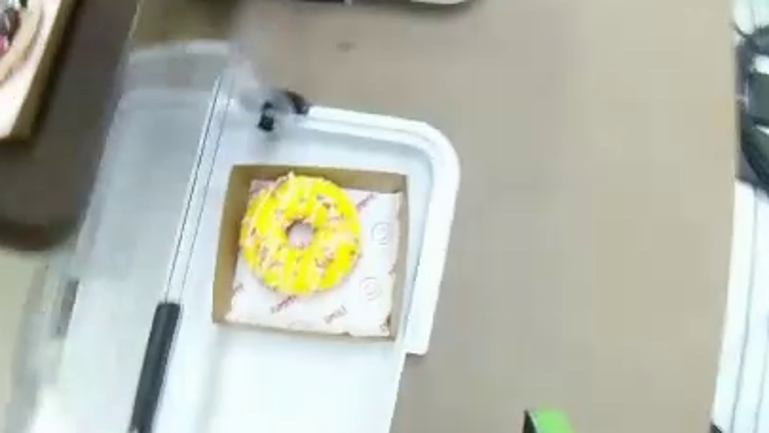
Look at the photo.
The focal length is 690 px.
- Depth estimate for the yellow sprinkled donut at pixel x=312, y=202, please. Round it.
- 21 in.
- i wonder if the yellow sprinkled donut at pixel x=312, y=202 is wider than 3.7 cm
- Yes.
